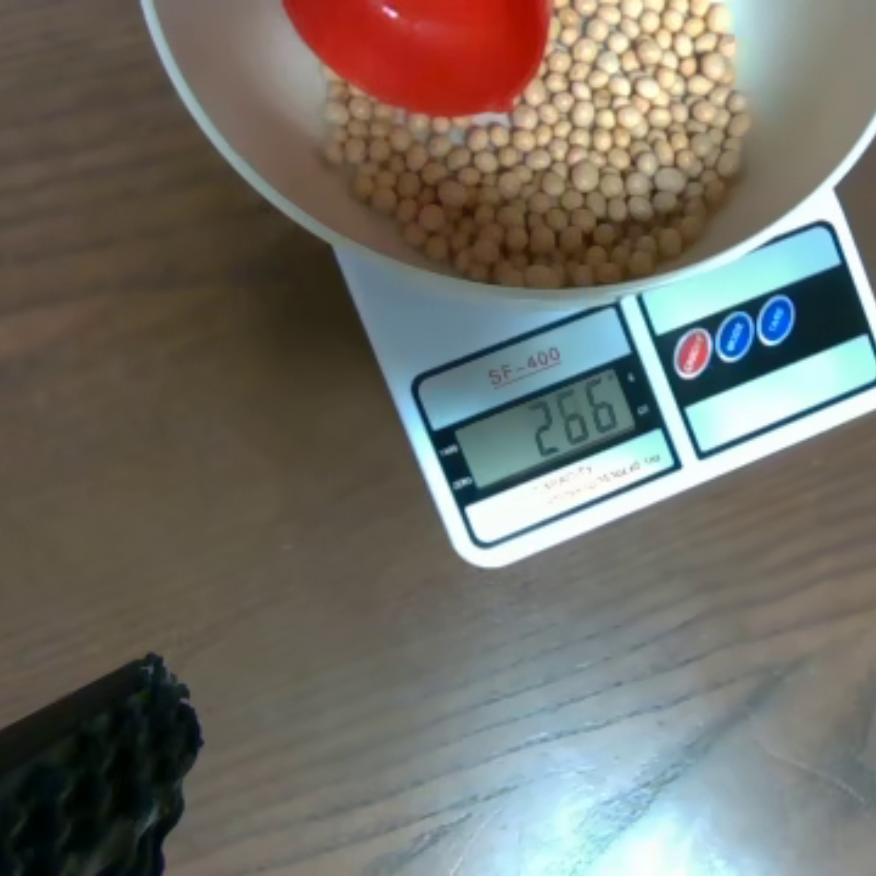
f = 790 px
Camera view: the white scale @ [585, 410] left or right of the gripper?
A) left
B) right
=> B
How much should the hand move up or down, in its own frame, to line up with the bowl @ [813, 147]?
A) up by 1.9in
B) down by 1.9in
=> A
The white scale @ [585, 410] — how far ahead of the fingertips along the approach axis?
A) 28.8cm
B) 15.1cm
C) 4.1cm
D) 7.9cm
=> B
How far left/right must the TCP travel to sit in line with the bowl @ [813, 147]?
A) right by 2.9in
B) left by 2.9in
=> A
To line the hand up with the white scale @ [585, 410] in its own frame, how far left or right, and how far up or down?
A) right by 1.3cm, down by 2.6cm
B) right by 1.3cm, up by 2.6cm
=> A
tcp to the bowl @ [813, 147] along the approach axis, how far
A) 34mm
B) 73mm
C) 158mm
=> C
